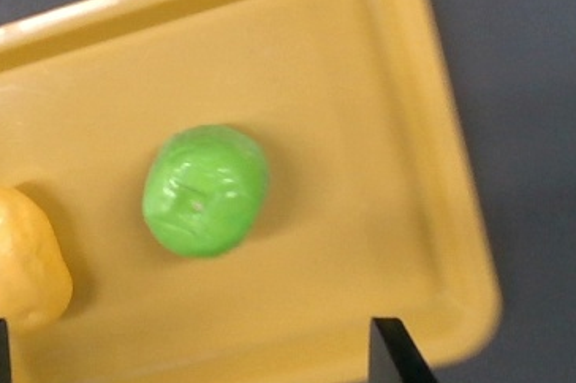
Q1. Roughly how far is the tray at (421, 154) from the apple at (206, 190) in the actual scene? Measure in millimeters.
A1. It's about 136mm.

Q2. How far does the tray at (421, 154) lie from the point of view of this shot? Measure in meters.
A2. Depth: 0.361m.

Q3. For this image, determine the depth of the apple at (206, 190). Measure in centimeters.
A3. Somewhere near 31.2cm.

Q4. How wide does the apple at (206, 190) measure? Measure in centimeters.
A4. Approximately 6.2cm.

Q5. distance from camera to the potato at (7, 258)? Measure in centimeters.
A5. About 34.3cm from the camera.

